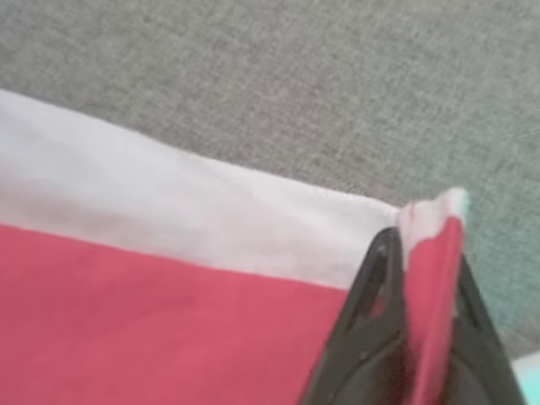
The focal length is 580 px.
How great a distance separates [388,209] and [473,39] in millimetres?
45

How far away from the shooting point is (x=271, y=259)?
109mm

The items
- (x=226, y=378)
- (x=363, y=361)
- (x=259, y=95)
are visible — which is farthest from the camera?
(x=259, y=95)

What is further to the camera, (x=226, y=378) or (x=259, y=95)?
(x=259, y=95)

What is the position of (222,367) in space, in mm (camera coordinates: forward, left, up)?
(102, 8, -28)

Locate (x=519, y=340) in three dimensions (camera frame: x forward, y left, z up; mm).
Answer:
(98, -44, -25)

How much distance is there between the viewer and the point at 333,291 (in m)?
0.104

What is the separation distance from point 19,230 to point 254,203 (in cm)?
4.3

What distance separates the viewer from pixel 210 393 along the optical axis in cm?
10.0

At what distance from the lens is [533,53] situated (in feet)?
0.389

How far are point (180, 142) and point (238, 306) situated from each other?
0.120 ft

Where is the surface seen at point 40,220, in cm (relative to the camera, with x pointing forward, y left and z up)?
(12.0, 4.1, -0.3)

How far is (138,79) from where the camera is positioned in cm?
13.0

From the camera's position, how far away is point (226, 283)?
4.30 inches

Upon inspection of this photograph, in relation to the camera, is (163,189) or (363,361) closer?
(363,361)

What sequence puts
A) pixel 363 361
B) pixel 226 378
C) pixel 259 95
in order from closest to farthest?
pixel 363 361 < pixel 226 378 < pixel 259 95

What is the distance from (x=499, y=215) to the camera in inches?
4.19

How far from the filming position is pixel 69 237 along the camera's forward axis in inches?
4.64

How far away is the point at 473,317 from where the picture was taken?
0.077 metres

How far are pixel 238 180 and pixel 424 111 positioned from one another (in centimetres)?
4.0

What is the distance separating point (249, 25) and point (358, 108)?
32 millimetres

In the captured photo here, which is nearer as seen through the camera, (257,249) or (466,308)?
(466,308)
